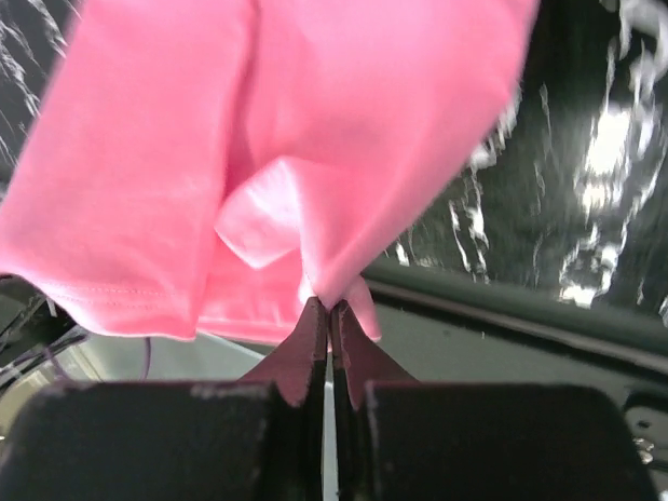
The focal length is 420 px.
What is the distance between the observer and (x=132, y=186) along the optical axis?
200mm

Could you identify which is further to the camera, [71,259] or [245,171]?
[245,171]

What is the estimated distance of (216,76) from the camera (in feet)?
0.71

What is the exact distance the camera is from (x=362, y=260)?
5.65 inches

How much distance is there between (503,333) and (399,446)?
0.26 metres

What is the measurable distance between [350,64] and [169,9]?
0.333ft

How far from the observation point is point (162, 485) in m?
0.03

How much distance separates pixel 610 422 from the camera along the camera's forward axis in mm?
32

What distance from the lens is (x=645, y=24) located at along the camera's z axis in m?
0.15

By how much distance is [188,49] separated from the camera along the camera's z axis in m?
0.22

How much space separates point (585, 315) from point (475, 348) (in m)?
0.07

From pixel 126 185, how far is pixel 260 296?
85 millimetres

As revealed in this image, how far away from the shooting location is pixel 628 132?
0.572 feet

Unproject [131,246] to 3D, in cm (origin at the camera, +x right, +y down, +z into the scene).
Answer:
(-9.1, -0.2, 19.0)

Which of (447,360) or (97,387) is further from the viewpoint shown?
(447,360)

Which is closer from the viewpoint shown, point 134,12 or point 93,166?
point 93,166

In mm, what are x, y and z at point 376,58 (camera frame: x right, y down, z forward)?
(19, -89, 195)

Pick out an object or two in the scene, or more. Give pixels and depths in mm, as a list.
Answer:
- pink cloth (286, 141): 221 mm
